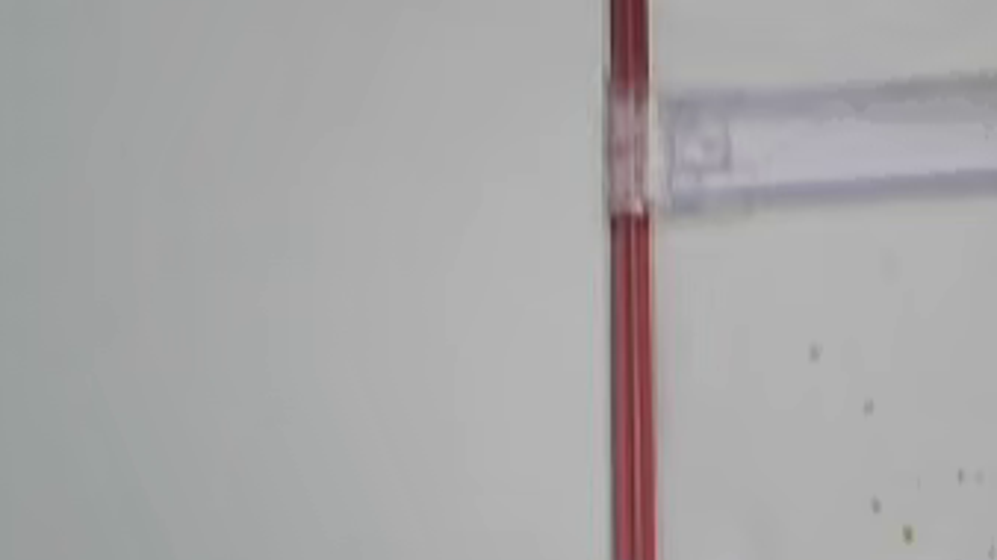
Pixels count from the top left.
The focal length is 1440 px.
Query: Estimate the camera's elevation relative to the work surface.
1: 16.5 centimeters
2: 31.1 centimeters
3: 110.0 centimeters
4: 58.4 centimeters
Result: 2
